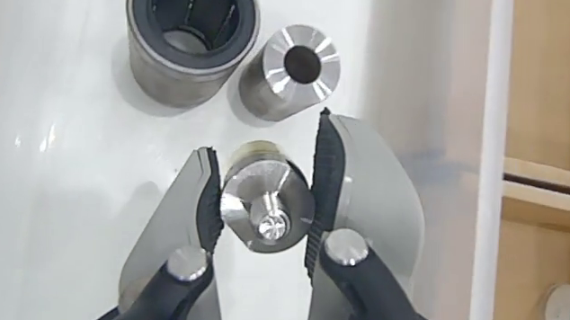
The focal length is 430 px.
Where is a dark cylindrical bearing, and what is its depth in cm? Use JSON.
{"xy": [191, 11], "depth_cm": 20.5}
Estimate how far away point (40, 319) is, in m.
0.204
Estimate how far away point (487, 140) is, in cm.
17.1
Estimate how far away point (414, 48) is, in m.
0.230
